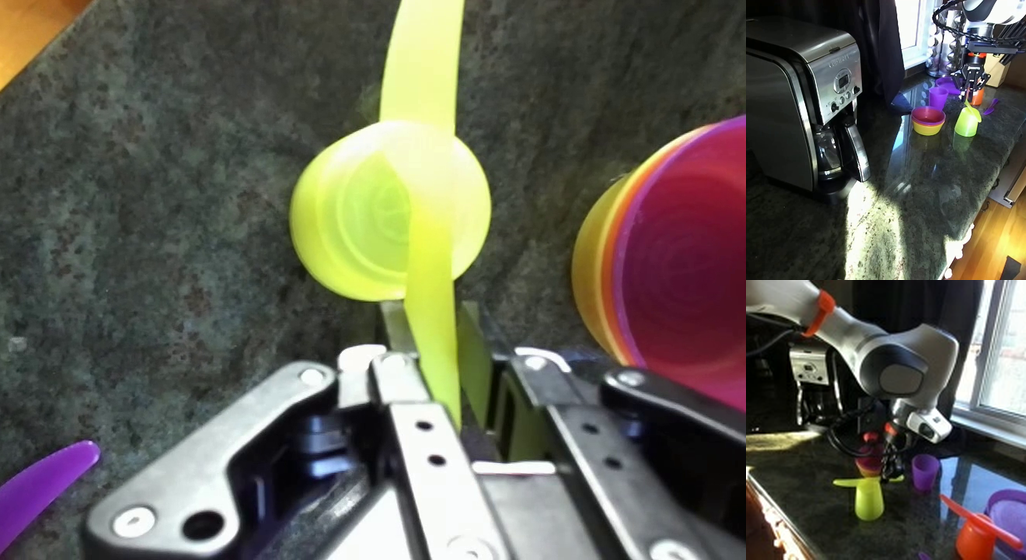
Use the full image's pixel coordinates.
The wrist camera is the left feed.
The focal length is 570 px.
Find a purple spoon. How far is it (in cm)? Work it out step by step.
Position in the image: (19, 498)
Opposite edges: (7, 482), (38, 515)
Span in the image = √((38 - 7)² + (515 - 482)²) = 45 px
Actual span ≈ 2.1 cm
Distance from the camera = focal length × actual span / span in the image = 570 × 2.1 / 45 = 26.6 cm
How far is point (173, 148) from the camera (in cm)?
25.6
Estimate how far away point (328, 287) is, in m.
0.263
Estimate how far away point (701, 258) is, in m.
0.259
